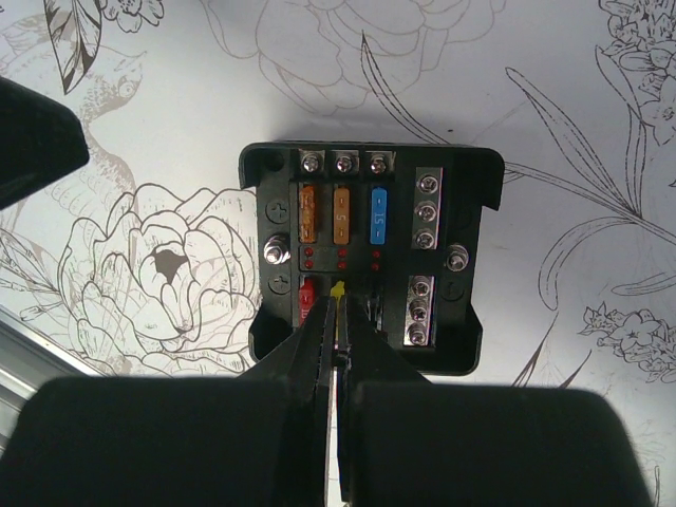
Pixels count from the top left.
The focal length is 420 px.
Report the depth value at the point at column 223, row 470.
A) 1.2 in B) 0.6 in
A)
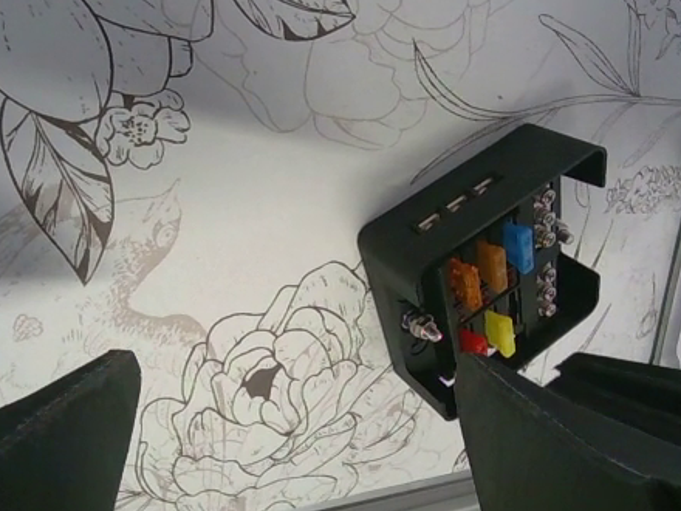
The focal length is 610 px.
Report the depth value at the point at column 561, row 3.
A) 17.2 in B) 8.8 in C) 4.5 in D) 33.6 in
B)
